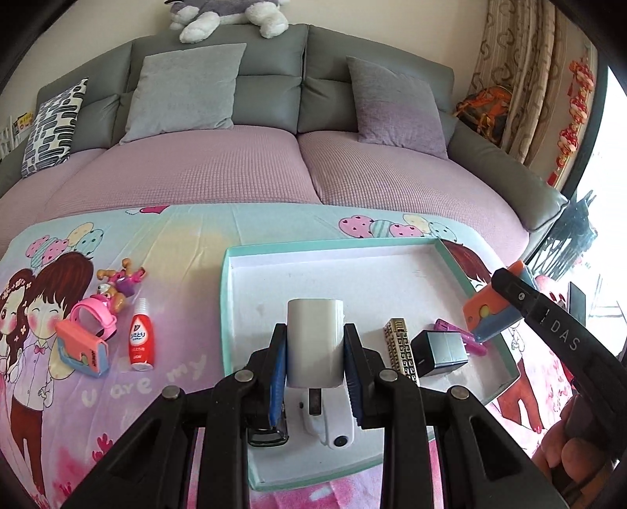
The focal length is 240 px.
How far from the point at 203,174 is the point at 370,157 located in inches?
16.69

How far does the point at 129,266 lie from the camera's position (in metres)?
0.22

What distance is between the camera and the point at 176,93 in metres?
0.52

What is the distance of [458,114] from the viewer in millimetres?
966

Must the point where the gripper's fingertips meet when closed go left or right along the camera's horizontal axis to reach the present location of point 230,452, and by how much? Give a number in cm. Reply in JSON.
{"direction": "left", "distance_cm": 2.0}

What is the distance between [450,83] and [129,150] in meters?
1.42

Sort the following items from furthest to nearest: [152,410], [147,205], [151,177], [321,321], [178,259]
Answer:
1. [151,177]
2. [147,205]
3. [178,259]
4. [321,321]
5. [152,410]

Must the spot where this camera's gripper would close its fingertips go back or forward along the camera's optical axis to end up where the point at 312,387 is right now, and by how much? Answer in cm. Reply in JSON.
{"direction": "back", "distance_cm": 3.4}

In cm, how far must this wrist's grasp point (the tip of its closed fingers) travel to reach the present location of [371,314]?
13.4

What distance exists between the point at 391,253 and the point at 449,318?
117mm

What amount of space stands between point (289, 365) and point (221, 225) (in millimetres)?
260

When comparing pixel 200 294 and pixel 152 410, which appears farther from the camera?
pixel 200 294

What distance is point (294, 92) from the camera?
737 mm

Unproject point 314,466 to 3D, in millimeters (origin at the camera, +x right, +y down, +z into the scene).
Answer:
(2, 154, 143)

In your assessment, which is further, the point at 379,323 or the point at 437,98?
the point at 437,98

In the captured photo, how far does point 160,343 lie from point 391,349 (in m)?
0.22

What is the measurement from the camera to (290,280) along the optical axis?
0.868 ft

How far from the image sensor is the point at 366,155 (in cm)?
59.3

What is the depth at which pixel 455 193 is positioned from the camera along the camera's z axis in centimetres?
55.5

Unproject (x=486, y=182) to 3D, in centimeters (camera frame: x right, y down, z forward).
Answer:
(71.1, -35.7, 74.4)

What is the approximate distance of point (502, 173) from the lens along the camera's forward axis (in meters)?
0.69

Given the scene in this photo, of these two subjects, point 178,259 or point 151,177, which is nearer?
point 178,259

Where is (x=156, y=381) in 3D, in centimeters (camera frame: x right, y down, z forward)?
(-14.1, 10.1, 16.7)

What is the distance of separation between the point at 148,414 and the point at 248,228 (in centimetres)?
28.4

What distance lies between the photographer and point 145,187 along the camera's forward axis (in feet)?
1.22

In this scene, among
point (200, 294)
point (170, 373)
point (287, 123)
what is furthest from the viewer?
point (287, 123)

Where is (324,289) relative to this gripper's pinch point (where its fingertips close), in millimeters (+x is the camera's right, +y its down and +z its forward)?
(14, -13, 133)
